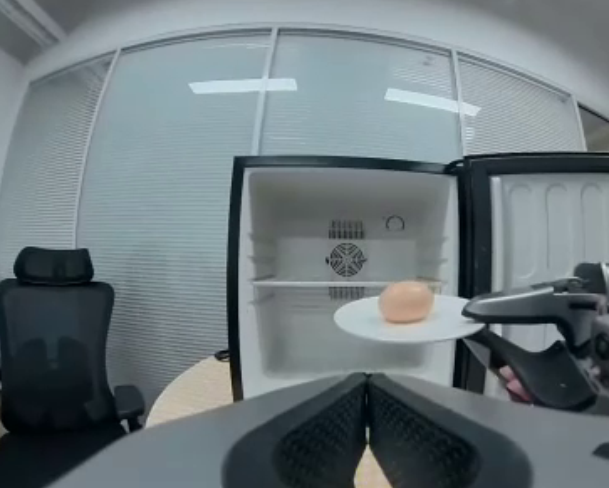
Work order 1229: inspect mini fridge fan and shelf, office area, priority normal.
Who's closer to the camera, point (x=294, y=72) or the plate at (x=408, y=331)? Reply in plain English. Closer: the plate at (x=408, y=331)
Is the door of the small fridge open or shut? The fridge door is open.
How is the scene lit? Evenly, by bright indoor lighting
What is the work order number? The work order number is 1229.
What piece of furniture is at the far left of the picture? It is a black office chair with a headrest.
